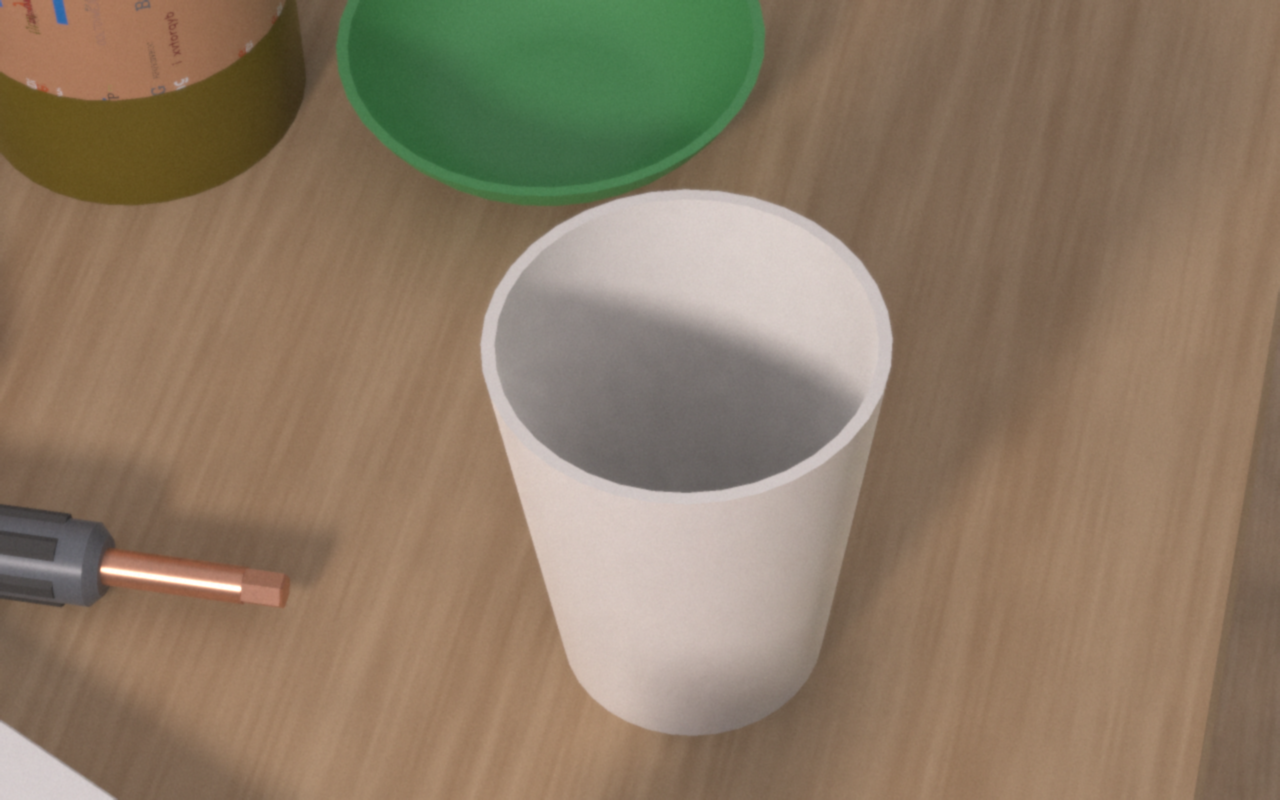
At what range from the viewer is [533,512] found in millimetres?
787

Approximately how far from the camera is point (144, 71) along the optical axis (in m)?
0.911

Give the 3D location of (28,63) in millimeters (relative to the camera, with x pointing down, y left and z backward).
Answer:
(-86, 156, -914)

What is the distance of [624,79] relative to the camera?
96.8cm

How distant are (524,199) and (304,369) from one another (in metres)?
0.071

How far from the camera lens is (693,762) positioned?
833 mm

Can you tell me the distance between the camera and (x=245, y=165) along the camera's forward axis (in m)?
0.954

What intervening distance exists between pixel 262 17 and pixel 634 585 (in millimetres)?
223

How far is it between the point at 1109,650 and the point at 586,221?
0.546 ft

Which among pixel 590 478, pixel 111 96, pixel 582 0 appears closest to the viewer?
pixel 590 478

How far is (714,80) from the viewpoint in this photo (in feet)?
3.129

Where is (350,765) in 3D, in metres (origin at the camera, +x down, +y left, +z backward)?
(0.085, 0.067, -0.835)

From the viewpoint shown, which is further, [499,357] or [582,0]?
[582,0]

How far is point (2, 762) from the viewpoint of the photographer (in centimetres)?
81.3

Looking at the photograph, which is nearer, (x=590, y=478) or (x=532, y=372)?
(x=590, y=478)

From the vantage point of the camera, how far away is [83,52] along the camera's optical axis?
904mm

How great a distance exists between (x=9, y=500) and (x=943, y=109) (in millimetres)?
270

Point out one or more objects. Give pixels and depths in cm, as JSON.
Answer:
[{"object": "cup", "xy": [688, 401], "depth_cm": 84.4}]
